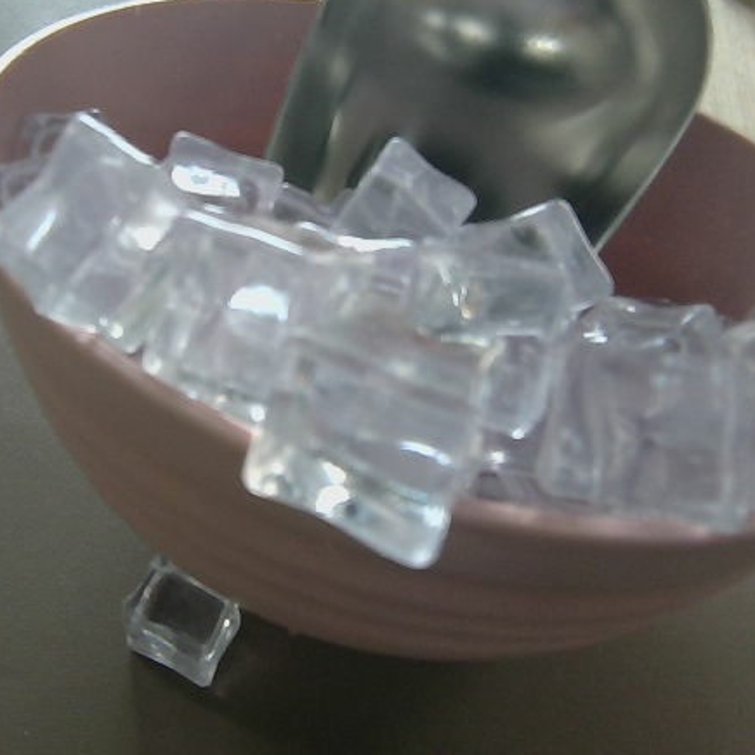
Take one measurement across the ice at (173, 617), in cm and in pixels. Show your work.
Physical span ≈ 2.9 cm
Opposite edges: (130, 595), (227, 646)
Span in the image = √((227 - 130)² + (646 - 595)²) = 110 px
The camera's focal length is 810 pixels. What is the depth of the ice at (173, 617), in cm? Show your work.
Depth = focal length × physical span / span in the image = 810 × 2.9 / 110 = 21.4 cm
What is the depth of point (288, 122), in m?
0.22
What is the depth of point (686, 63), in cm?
18.2
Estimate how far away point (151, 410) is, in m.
0.11
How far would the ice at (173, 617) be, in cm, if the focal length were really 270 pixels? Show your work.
Depth = focal length × physical span / span in the image = 270 × 2.9 / 110 = 7.1 cm
